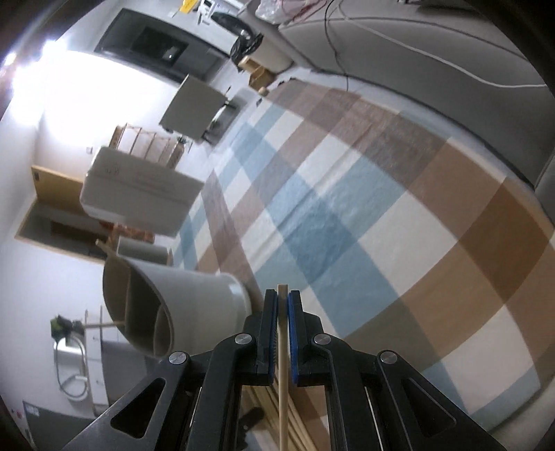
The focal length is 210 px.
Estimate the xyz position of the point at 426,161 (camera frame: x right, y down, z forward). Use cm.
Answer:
(12.5, -7.0, 14.7)

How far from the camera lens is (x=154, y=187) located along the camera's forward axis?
0.836m

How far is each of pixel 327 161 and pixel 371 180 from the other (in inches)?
2.44

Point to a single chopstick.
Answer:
(282,364)

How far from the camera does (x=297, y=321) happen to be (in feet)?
0.307

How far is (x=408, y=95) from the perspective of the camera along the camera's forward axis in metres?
0.434

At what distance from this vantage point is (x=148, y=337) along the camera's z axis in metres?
0.210

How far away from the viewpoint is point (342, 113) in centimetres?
22.4

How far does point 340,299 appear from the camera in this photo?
0.181m

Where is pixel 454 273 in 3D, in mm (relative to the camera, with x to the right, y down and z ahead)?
(126, 24, 118)

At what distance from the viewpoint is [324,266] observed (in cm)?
20.1

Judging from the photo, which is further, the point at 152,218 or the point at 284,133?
the point at 152,218

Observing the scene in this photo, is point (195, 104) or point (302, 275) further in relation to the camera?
point (195, 104)

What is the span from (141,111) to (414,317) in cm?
293.1

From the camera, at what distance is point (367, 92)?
0.577 metres

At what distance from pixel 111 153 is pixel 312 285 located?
102.4 cm

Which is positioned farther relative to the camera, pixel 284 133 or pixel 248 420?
pixel 284 133

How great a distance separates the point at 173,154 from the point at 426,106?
267.8cm
